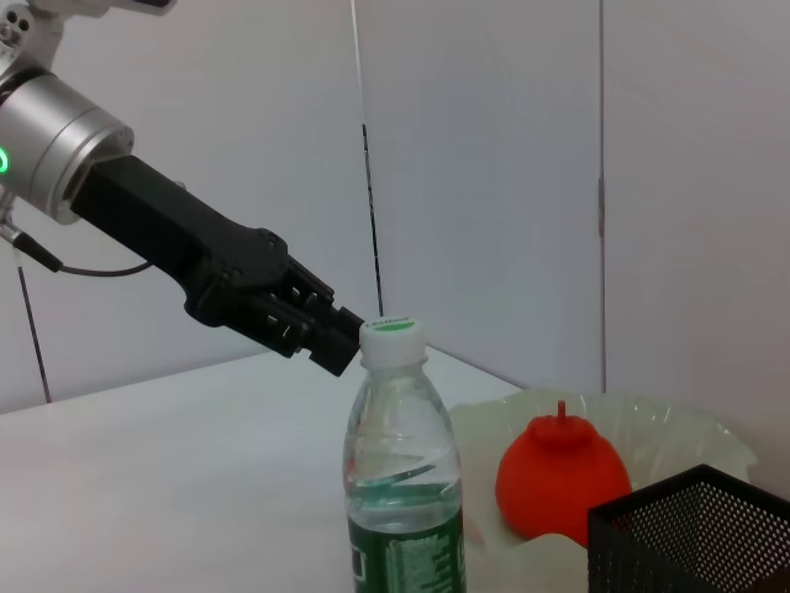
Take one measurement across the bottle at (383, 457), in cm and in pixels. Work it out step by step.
Real size ≈ 5.6 cm
Edges: (343, 460), (456, 453)
Size in the image = √((456 - 343)² + (460 - 453)²) = 113 px
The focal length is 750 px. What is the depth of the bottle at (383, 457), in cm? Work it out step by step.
Depth = focal length · real size / size in the image = 750 · 5.6 / 113 = 37.2 cm
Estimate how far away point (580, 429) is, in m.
0.480
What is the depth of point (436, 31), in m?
0.748
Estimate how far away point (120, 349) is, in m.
0.848
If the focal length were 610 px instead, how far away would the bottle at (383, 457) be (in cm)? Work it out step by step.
Depth = focal length · real size / size in the image = 610 · 5.6 / 113 = 30.2 cm
